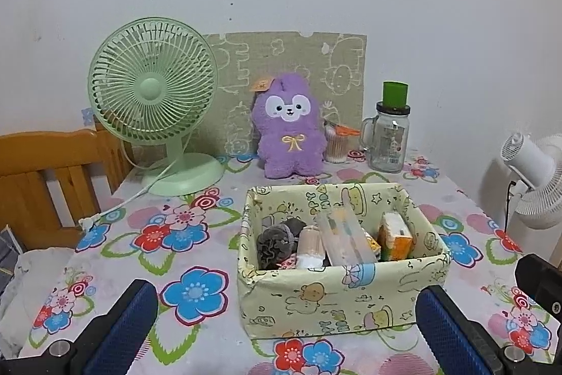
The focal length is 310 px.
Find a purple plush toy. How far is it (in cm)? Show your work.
Position in the image: (287, 121)
Edges: (259, 131), (321, 121)
Span in the image = sqrt((321 - 259)^2 + (131 - 121)^2) = 63 px
Physical span ≈ 12.8 cm
Depth = focal length * physical span / span in the image = 310 * 12.8 / 63 = 63.0 cm
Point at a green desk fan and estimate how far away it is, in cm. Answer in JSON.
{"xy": [152, 75], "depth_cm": 41.6}
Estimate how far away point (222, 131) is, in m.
0.70
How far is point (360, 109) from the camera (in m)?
0.71
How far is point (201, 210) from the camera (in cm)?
51.9
